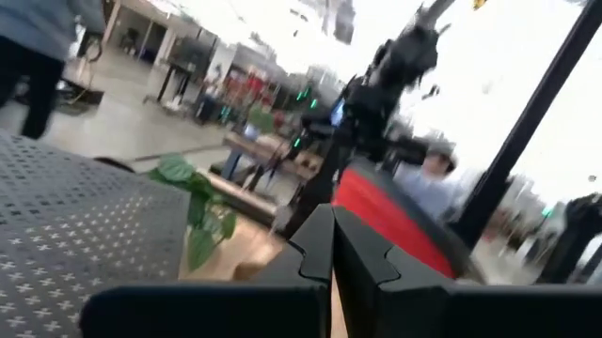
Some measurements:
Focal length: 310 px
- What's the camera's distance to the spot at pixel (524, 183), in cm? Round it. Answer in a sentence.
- In camera coordinates, the spot at pixel (524, 183) has a depth of 252 cm.
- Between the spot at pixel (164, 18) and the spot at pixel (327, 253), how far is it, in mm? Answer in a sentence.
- The 3D distance between the spot at pixel (327, 253) and the spot at pixel (164, 18) comes to 5153 mm.
